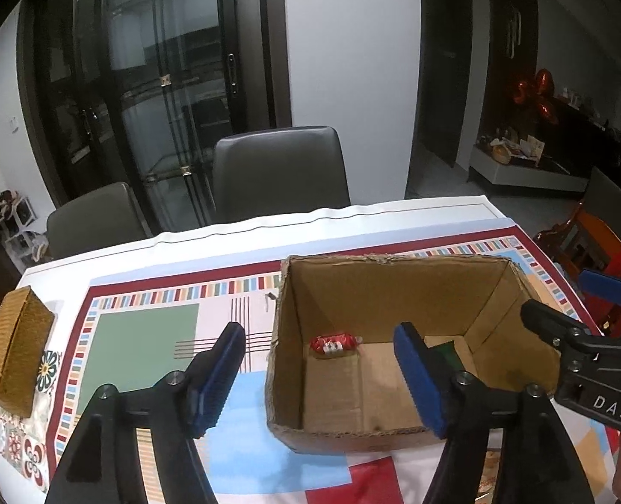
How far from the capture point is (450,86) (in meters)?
2.120

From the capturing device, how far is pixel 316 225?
1.698 feet

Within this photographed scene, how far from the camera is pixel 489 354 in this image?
0.242 m

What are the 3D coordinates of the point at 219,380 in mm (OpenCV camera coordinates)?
(-33, 46, 82)

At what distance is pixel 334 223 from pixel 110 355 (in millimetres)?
481

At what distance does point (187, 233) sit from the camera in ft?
1.730

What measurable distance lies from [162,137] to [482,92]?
97.86 inches

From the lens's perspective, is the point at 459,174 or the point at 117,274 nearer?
the point at 117,274

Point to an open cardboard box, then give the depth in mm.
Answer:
(391, 284), 242 mm

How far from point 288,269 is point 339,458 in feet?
0.684

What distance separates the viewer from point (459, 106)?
206.4 centimetres

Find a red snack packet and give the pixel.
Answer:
(334, 345)

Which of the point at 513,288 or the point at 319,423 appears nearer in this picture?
the point at 513,288

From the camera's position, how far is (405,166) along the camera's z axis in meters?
1.282

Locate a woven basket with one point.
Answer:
(14, 352)

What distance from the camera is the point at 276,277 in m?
0.421

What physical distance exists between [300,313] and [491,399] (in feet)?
0.756

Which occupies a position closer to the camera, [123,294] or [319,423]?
[319,423]

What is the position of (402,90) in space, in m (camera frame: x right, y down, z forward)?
(0.418, -0.753, 1.004)

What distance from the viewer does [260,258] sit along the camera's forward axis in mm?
456
